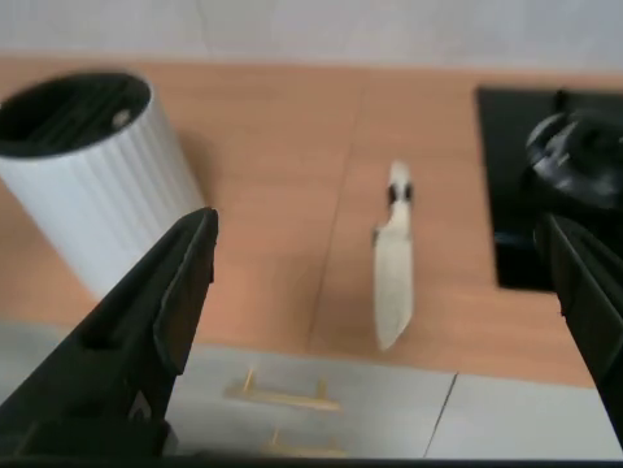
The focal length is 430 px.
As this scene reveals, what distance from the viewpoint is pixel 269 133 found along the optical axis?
2.013ft

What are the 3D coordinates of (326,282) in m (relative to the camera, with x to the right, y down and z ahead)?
(0.016, 0.051, 0.446)

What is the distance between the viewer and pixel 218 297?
0.451m

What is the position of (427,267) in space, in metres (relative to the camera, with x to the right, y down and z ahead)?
(0.123, 0.035, 0.440)

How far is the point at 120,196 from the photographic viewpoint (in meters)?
0.368

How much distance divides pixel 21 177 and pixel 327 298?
0.903 feet

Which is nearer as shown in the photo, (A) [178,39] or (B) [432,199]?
(B) [432,199]

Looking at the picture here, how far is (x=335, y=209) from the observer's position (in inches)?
19.99

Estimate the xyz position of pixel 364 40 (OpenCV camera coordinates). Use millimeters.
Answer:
(95, -347, 754)

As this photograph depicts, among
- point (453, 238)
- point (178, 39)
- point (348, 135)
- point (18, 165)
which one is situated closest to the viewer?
point (18, 165)

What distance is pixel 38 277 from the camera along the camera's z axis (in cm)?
49.8

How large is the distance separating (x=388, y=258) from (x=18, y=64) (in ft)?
2.700

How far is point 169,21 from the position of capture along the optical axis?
81.3 cm

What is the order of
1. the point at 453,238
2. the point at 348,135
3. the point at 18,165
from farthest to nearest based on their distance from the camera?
the point at 348,135
the point at 453,238
the point at 18,165

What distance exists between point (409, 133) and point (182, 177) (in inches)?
12.41

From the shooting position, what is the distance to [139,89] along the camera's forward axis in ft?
1.256

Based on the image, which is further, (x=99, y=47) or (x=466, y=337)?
(x=99, y=47)

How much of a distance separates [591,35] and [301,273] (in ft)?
2.125

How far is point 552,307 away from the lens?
393 mm

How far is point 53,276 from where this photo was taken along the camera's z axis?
1.628 feet

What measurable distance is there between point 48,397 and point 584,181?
56.5cm

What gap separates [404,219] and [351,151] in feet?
0.491

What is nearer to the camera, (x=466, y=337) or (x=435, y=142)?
(x=466, y=337)
